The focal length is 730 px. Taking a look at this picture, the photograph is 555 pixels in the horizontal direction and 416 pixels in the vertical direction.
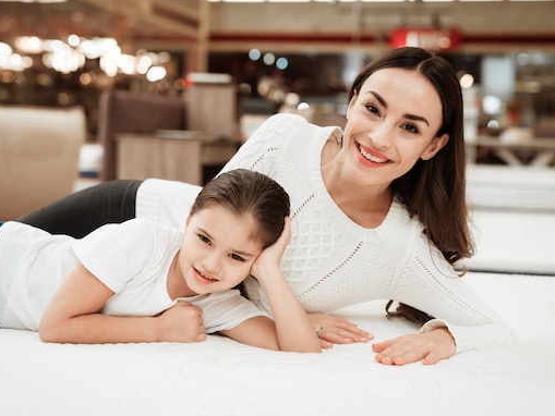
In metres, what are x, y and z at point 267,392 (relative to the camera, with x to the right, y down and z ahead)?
(-0.02, 0.31, 1.21)

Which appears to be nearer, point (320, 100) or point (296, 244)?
point (296, 244)

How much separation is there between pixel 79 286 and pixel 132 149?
309cm

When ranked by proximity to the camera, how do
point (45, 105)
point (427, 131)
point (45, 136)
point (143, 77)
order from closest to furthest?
point (427, 131) → point (45, 136) → point (45, 105) → point (143, 77)

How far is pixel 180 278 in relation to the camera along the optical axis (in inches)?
61.7

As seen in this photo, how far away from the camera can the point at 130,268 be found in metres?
1.49

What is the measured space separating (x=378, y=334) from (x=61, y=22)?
6.34m

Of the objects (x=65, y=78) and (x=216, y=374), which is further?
(x=65, y=78)

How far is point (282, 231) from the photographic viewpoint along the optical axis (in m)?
1.55

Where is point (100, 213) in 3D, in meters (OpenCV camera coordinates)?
(-0.51, 0.02, 2.10)

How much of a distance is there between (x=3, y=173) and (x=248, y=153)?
1393 millimetres

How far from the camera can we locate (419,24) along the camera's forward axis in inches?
470

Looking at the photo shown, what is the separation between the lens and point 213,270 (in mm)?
1436

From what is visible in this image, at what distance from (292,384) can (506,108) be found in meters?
11.5

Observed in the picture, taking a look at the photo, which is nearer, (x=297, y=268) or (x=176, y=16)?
(x=297, y=268)

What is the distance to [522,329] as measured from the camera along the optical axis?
5.97ft

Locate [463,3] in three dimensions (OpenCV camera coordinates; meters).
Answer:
(2.95, -3.23, 11.64)

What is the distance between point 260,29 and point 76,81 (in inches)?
203

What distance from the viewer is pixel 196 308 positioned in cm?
156

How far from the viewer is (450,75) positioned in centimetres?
164

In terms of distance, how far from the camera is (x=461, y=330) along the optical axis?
1.61 m

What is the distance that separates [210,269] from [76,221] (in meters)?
0.79

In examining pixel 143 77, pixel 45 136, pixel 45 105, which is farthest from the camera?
pixel 143 77
